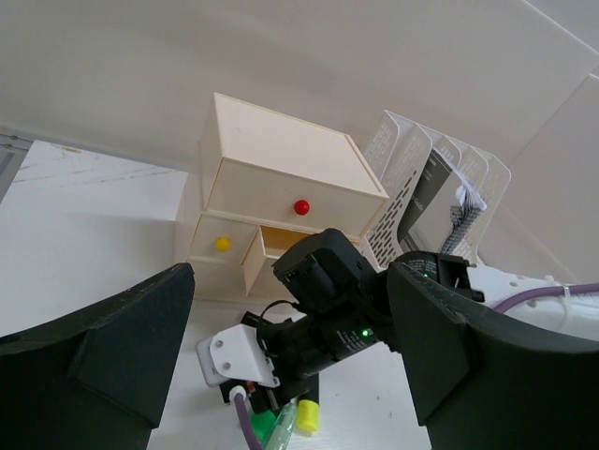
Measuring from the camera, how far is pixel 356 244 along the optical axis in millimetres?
530

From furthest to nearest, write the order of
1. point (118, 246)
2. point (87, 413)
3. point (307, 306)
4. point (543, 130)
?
point (543, 130), point (118, 246), point (307, 306), point (87, 413)

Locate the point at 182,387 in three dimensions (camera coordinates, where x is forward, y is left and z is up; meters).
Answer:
(0.429, 0.142, -0.185)

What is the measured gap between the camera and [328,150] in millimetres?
519

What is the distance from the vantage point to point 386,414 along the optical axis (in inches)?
20.46

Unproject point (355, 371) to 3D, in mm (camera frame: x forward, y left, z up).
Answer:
(554, -81, -214)

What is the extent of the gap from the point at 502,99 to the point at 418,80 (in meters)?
0.24

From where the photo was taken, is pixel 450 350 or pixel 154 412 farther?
pixel 154 412

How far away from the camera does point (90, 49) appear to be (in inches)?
23.37

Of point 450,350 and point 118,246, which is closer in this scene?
point 450,350

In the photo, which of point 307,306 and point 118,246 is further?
point 118,246

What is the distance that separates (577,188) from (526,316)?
2.444 ft

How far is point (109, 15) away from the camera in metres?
0.57

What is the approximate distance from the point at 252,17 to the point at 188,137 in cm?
25.5

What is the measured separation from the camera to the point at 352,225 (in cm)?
50.2

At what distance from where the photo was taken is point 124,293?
0.357 ft

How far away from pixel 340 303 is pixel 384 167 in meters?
0.46

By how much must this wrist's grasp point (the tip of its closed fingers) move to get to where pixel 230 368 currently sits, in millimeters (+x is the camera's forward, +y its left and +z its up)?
(154, 54, -99)

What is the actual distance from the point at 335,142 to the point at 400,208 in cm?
26.5

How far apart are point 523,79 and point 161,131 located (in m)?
0.80

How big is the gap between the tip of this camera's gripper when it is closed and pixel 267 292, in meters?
0.33

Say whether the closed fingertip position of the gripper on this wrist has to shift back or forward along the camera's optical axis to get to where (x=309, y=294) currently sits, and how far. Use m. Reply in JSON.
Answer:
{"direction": "forward", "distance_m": 0.176}

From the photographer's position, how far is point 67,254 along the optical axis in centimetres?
49.6

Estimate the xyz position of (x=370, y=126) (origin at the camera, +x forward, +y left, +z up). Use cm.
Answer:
(81.6, -15.2, 23.2)

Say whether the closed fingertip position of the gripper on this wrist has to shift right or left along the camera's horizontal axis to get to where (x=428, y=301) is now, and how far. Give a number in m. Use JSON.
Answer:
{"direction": "right", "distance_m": 0.040}

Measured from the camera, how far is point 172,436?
1.270ft

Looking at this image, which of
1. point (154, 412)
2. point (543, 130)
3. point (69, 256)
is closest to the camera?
point (154, 412)
